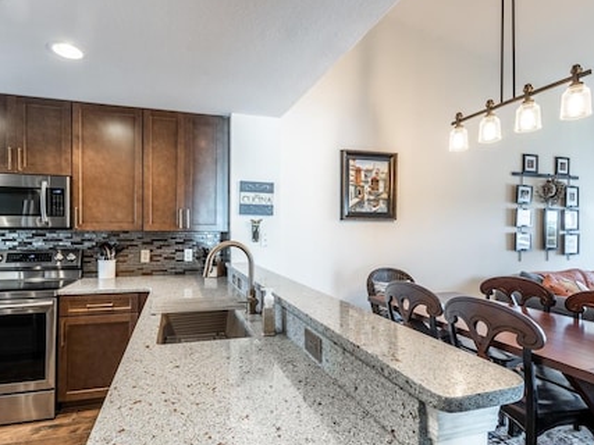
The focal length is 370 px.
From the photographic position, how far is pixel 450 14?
146 inches

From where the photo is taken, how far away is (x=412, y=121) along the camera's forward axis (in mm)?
3999

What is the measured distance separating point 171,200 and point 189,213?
176mm

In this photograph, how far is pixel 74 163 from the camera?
263 centimetres

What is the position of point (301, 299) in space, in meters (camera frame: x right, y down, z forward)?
(0.01, 0.30, 1.46)

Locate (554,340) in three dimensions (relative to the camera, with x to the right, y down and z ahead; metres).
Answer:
(1.34, 0.62, 2.06)

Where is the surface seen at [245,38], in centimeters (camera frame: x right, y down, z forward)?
(-26, -91, 176)

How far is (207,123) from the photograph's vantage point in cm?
300

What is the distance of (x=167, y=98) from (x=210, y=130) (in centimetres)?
49

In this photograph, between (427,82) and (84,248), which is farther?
(427,82)

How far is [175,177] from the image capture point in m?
2.90

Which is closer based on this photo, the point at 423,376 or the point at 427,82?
the point at 423,376

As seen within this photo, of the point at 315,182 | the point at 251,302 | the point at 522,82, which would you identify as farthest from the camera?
the point at 522,82

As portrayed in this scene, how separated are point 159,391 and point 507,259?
14.7ft

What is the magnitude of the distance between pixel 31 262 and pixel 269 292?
2.26m

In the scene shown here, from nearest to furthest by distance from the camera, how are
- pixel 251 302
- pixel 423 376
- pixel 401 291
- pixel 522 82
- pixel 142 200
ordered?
pixel 423 376, pixel 251 302, pixel 401 291, pixel 142 200, pixel 522 82

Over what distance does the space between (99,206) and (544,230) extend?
4895 mm

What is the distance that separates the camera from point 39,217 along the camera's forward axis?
8.23ft

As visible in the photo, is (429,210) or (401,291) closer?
(401,291)

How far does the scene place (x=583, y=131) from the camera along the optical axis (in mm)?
5002

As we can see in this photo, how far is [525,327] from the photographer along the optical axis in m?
1.65

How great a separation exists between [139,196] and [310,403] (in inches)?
92.6

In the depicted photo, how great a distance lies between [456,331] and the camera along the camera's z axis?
212 centimetres
